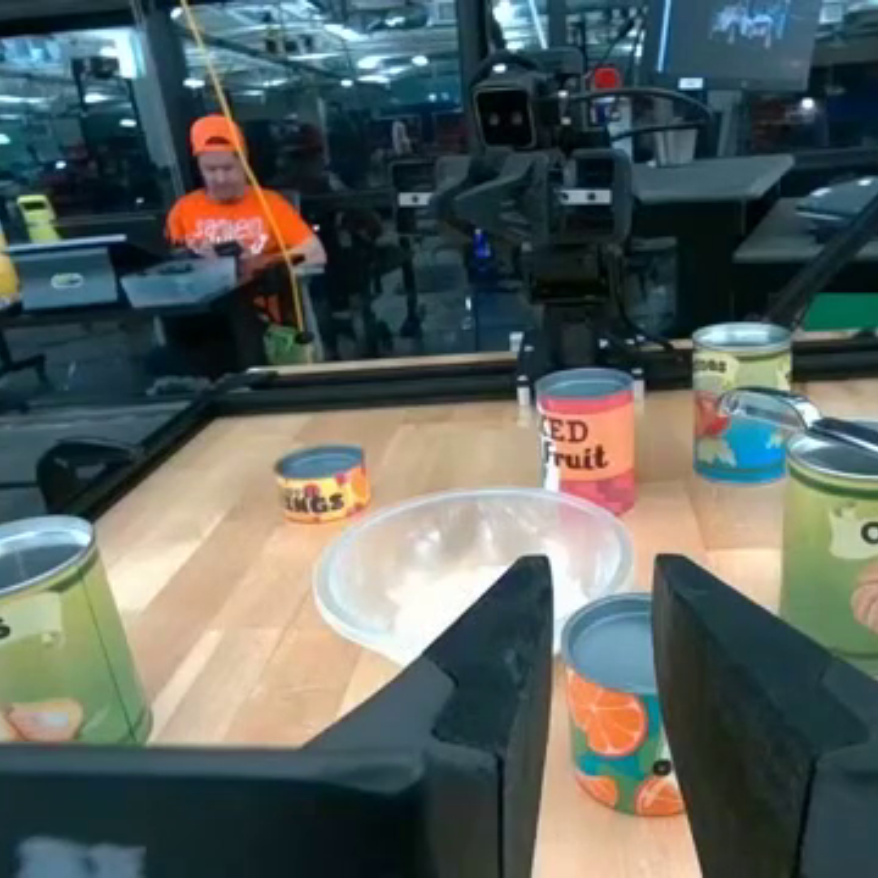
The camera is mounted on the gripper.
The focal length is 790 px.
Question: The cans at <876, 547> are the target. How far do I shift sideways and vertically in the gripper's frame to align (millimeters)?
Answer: Right: 138 mm; down: 98 mm

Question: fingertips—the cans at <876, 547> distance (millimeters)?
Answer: About 264 mm

